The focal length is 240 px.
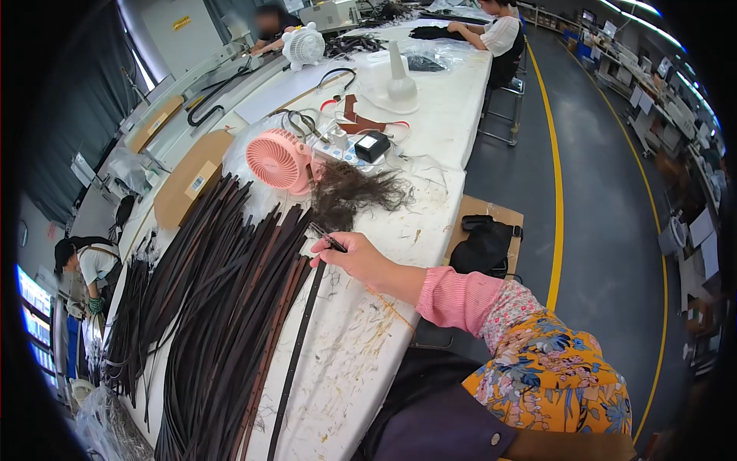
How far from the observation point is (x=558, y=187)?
4.435ft

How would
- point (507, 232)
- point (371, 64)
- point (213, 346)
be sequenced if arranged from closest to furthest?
point (213, 346), point (371, 64), point (507, 232)

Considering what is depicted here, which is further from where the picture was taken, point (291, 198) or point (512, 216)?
point (512, 216)

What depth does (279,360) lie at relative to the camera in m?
0.378

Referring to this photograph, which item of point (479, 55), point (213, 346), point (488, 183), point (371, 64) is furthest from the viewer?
point (488, 183)

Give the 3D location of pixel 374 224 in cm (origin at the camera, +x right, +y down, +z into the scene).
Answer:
(-1.2, -3.1, 48.6)

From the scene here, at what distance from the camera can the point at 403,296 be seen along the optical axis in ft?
1.126

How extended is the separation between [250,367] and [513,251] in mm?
803

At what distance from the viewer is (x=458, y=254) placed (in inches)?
25.93

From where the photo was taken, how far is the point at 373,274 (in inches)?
13.26

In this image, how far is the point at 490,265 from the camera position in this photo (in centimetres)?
60.1

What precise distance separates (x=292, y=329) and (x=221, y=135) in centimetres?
78.3

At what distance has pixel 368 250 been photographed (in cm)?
35.2

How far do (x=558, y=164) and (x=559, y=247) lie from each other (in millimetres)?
818

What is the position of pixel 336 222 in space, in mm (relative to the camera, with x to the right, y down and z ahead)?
(-92, -35, 490)

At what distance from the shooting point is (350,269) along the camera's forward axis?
1.120 ft

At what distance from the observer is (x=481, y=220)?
0.744m

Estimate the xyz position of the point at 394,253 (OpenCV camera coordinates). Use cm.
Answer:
(2.7, 2.6, 44.8)

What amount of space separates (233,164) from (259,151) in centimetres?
26.9

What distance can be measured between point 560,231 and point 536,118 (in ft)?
4.477

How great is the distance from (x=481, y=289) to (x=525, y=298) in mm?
71

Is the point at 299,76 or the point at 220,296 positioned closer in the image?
the point at 220,296
